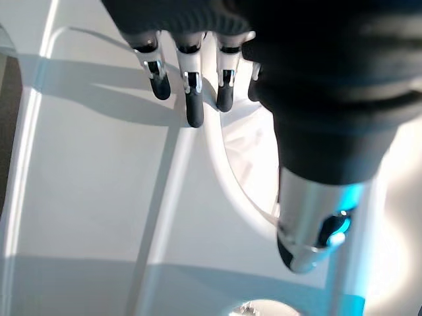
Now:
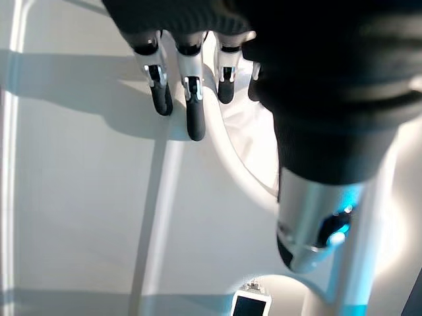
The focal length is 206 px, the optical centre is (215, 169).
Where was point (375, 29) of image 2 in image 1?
on the gripper
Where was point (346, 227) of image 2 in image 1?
on the gripper
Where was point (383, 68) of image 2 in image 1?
on the gripper
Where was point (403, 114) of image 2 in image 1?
on the gripper
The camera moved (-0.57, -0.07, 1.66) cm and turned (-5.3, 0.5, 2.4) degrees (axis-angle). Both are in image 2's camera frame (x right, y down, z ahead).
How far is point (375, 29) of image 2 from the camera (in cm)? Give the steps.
Match in image 1: it moves with the camera, so can't triangulate
Estimated depth ≈ 4.2 cm
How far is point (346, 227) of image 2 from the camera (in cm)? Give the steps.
Match in image 1: it moves with the camera, so can't triangulate
Estimated depth ≈ 8.1 cm
